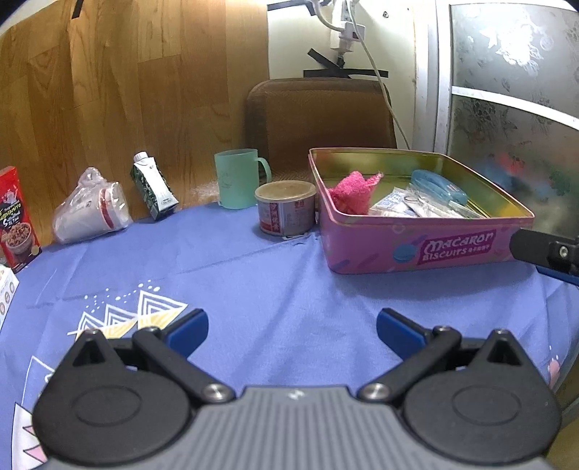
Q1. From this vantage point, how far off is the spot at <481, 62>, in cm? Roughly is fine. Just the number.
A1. 39

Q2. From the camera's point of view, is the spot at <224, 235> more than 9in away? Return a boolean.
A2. true

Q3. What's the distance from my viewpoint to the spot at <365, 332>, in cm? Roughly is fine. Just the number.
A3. 21

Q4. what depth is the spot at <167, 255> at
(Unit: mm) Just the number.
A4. 324

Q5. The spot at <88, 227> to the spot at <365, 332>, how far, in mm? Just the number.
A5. 457

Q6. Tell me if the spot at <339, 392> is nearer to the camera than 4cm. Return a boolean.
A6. false

